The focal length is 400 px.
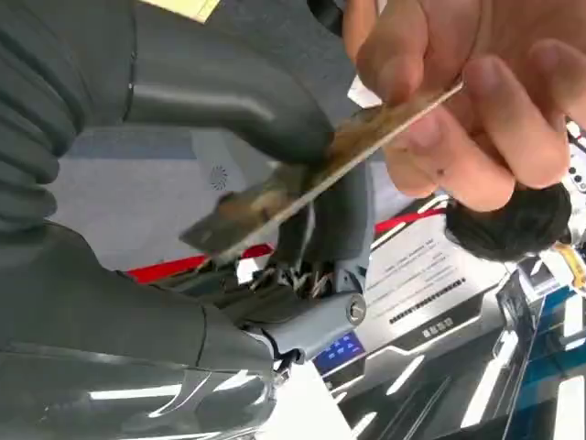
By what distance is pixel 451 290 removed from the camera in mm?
7498

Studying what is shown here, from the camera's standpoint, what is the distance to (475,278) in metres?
7.272

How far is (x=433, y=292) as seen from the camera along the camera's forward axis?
25.148 ft

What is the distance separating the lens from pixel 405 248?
7772 mm

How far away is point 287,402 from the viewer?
11.197ft

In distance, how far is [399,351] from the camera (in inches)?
322.52

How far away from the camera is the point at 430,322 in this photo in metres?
7.787

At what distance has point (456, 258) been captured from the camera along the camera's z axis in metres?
7.377

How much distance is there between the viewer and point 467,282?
24.116 feet
